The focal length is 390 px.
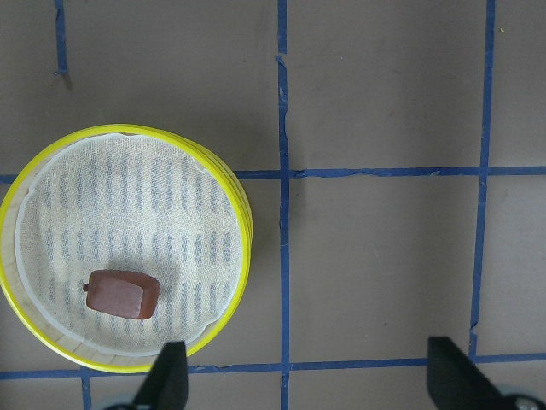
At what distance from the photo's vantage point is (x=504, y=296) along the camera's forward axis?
48.7cm

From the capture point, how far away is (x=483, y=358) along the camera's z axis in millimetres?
496

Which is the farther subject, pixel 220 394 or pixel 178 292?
pixel 220 394

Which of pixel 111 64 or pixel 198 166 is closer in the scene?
pixel 198 166

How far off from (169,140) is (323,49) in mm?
215

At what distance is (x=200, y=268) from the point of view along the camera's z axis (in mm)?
382

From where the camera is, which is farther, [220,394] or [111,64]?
[220,394]

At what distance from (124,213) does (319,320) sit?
0.260m

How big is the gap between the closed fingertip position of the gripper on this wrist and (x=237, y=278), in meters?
0.224

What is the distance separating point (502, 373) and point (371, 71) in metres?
0.413

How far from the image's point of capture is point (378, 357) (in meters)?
0.490

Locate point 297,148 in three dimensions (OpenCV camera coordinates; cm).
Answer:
(2.2, -6.2, 45.3)

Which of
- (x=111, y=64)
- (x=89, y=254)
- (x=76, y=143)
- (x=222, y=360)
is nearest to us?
(x=76, y=143)

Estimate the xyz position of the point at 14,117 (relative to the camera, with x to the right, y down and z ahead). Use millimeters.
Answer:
(-294, -94, 436)

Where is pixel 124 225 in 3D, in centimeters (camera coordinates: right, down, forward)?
(-14.7, 2.3, 37.7)

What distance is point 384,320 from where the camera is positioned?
1.589 ft

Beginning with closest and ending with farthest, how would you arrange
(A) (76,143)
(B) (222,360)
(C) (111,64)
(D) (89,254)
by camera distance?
(A) (76,143), (D) (89,254), (C) (111,64), (B) (222,360)

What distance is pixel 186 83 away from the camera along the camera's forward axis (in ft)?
1.440

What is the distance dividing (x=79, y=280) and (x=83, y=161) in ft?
0.375

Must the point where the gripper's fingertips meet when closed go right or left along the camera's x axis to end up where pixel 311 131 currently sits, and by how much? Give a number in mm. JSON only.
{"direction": "right", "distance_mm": 28}

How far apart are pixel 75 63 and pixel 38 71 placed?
0.136 ft

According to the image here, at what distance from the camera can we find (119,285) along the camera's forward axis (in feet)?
1.197

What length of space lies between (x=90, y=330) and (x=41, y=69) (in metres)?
0.286

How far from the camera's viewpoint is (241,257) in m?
0.375

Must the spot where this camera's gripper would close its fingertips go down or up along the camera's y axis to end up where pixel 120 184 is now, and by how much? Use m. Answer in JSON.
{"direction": "up", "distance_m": 0.076}

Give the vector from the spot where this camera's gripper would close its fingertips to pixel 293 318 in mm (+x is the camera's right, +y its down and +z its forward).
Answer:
(8, 81, 320)

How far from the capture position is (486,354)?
49.6 cm
